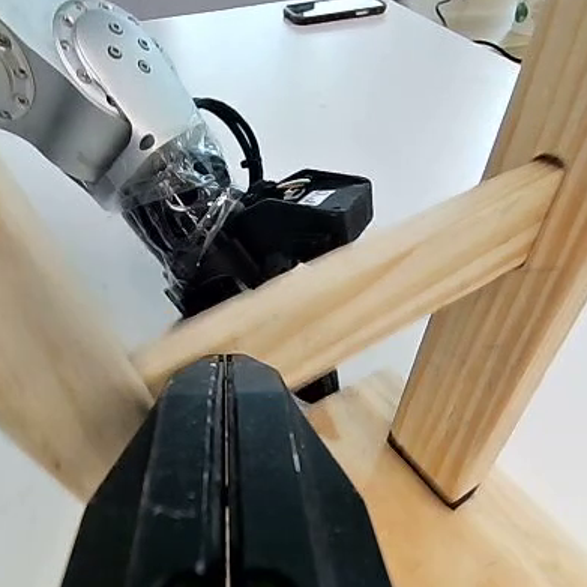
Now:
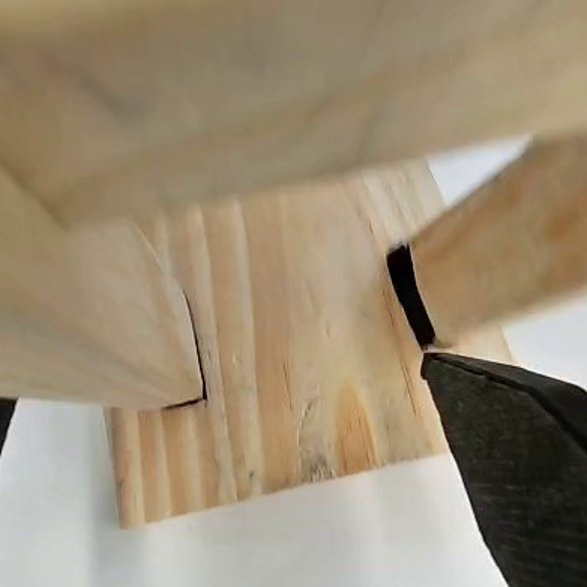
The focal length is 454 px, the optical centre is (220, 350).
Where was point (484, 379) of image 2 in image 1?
on the gripper
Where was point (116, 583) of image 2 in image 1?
out of view
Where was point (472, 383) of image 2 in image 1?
on the gripper
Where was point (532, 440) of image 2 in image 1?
on the gripper
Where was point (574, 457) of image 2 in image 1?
on the gripper
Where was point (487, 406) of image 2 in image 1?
on the gripper
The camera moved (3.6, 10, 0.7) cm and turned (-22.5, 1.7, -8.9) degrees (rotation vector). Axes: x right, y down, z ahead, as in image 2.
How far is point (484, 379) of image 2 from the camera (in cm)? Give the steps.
Same point in image 1: it moves with the camera, so can't triangulate
Depth by eye ≈ 8.1 cm
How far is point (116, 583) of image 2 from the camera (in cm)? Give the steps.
Same point in image 1: out of view, so can't triangulate
Depth by eye ≈ 15.2 cm
